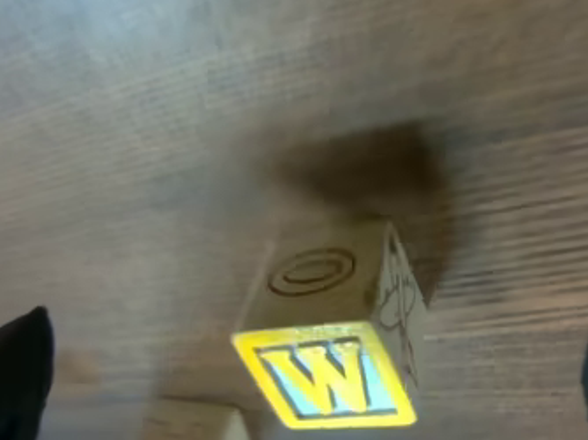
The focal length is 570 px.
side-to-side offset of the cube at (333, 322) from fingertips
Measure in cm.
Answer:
0.3 centimetres right
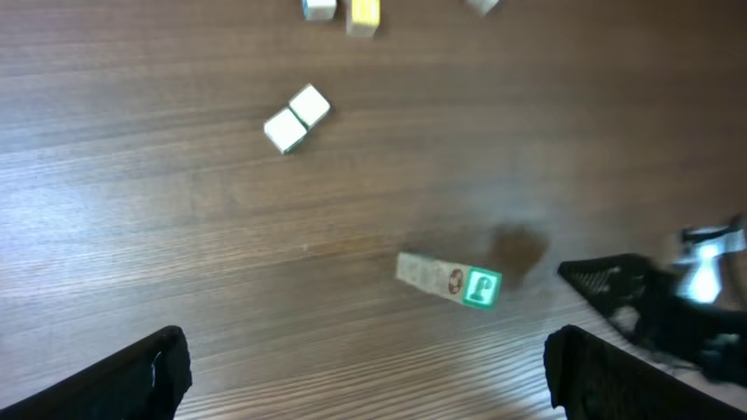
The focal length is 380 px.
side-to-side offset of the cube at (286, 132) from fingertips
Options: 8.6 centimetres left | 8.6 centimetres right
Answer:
8.6 centimetres left
